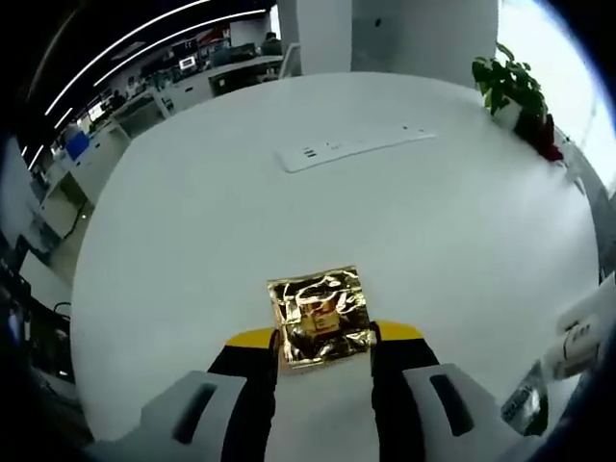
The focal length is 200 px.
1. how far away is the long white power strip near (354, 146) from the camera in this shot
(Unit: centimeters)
28.4 centimeters.
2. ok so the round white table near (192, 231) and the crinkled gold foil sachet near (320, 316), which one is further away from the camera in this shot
The round white table.
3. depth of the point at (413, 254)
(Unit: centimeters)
17.6 centimeters.
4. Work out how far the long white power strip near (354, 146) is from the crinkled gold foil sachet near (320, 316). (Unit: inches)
9.9 inches.
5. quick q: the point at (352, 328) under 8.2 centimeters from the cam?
Nope.
